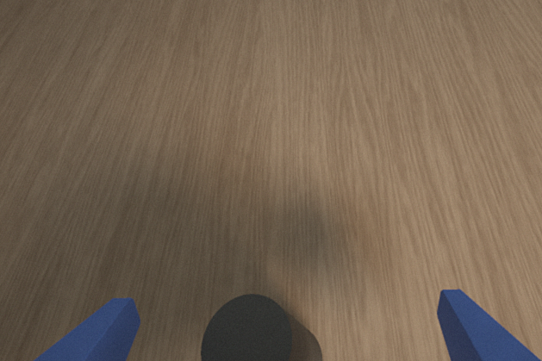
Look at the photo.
The cylinder sideways from the fingers: how far?
=> left by 1.0 cm
I'm trying to aim at the point at (282, 64) — tell me the sideways and up/down shift.
(A) left by 1.5 cm, up by 3.9 cm
(B) left by 1.5 cm, down by 3.9 cm
=> A
Left or right of the claw is the point at (54, 37)?
(A) right
(B) left
=> B
how far is the point at (282, 64) in front of gripper along the direction its pointing
(A) 20.6 cm
(B) 35.1 cm
(C) 59.7 cm
(D) 12.1 cm
=> A
Depth to the point at (54, 37), please.
(A) 37.7 cm
(B) 79.5 cm
(C) 167.4 cm
=> A
